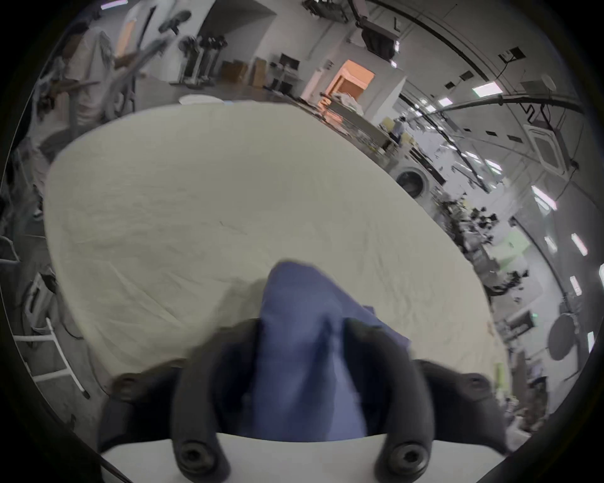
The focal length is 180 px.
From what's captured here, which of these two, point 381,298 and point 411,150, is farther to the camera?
point 411,150

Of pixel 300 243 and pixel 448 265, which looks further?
pixel 448 265

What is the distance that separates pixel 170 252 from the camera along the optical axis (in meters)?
0.154

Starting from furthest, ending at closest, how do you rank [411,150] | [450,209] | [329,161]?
[450,209]
[411,150]
[329,161]

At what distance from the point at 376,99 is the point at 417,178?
520.0 cm

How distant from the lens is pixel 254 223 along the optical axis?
0.233 metres

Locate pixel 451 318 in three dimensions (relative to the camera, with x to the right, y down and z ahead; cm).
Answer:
(43.2, 22.4, 36.6)

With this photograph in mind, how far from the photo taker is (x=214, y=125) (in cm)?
32.7

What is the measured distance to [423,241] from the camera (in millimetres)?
556

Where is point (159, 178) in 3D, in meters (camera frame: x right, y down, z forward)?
(-0.202, -0.090, 0.189)

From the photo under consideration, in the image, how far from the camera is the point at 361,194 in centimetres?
47.8

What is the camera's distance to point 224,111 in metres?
0.401

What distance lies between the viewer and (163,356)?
0.099 metres

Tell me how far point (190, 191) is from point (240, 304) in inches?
6.51

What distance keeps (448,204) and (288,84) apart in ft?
26.383

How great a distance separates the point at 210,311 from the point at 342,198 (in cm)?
35.3

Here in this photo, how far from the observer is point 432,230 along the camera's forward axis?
29.29 inches

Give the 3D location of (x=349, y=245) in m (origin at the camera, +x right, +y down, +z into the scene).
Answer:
(0.084, 0.007, 0.309)

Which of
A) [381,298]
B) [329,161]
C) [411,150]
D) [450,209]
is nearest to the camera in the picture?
[381,298]

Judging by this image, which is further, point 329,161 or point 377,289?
point 329,161

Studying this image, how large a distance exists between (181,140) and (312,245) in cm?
31.1

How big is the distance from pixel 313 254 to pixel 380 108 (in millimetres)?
7069

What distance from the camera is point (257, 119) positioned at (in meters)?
0.467
